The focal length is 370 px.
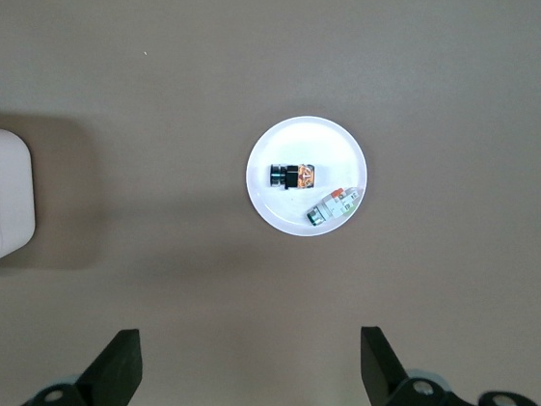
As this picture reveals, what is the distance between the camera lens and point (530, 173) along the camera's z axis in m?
0.568

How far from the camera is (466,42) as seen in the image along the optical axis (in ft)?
1.775

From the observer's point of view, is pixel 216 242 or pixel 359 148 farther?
pixel 216 242

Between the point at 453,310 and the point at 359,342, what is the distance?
16.6cm

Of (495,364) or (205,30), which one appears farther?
(495,364)

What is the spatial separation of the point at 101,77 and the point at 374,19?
1.395 ft

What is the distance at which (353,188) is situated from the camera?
22.85 inches

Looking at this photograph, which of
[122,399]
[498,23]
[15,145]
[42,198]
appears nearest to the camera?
[122,399]

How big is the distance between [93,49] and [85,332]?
476 millimetres

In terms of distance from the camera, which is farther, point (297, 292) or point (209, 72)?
point (297, 292)

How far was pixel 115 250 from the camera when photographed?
0.630m

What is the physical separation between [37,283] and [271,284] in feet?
1.336

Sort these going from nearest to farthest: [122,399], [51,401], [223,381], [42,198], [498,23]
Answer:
1. [51,401]
2. [122,399]
3. [498,23]
4. [42,198]
5. [223,381]

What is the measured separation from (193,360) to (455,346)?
1.481 feet

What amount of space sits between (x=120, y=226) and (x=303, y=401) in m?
0.441

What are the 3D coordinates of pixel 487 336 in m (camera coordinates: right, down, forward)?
(0.365, 0.224, 0.620)

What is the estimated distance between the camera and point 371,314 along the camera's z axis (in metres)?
0.624

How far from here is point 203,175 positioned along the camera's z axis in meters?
0.599

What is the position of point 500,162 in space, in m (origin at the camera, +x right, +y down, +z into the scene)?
(0.355, -0.063, 0.568)

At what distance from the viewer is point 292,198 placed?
23.36 inches

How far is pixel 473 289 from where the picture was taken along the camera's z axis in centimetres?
60.7

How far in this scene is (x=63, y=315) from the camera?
0.657 metres

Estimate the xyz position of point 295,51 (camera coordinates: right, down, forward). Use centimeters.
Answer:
(3.8, -22.8, 55.7)
